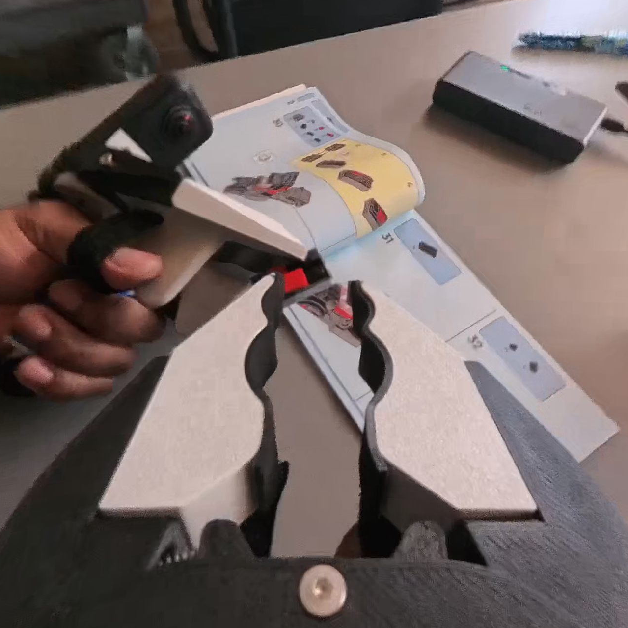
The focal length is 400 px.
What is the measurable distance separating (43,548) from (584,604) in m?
0.076

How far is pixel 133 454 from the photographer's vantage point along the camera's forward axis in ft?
0.236

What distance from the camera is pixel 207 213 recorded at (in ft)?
0.564

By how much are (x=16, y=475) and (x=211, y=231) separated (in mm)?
183

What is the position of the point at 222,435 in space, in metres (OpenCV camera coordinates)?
(-0.017, 0.023, 0.076)

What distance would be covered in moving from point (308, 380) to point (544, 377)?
0.145 m

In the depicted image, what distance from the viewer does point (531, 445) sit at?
0.243 feet

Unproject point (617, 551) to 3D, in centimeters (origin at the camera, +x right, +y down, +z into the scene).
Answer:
(4.6, 3.6, 5.8)

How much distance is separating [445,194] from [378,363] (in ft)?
0.802

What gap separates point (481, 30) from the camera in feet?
1.301

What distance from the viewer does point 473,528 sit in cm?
6.1

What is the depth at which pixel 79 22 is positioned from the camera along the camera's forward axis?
139.0 centimetres

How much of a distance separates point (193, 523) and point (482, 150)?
35.0cm

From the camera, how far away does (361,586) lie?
5.1 cm

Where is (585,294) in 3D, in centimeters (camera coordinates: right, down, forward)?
(18.4, -1.2, 26.2)

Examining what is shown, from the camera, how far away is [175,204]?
17.4cm

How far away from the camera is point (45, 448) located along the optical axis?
0.761 feet
